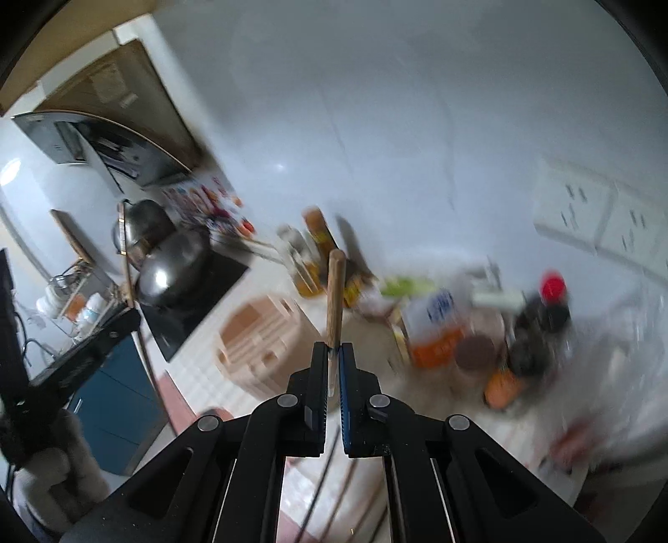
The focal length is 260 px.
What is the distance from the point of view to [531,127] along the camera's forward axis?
15.8 centimetres

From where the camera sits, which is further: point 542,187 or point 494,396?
point 494,396

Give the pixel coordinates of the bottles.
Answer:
[538, 329]

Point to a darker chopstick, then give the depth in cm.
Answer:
[335,300], 12.8 cm

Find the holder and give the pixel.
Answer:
(259, 338)

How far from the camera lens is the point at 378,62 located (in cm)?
19.9

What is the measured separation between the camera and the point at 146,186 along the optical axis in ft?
2.90

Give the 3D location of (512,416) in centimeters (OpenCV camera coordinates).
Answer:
(29.2, 21.8, 30.7)

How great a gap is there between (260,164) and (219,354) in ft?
1.21

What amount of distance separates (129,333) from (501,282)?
1.508ft

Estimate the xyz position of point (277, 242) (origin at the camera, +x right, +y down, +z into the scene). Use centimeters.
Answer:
(-12.2, -8.7, 53.9)

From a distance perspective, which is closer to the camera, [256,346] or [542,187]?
[542,187]

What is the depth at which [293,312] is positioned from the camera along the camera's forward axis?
343 millimetres

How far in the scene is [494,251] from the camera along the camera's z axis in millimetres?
303

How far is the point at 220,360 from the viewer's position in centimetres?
32.6

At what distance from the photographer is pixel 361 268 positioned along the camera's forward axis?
1.806 ft

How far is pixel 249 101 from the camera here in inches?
13.43

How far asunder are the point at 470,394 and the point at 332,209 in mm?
402

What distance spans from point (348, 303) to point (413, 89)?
16.70 inches

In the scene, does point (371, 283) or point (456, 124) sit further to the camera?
point (371, 283)
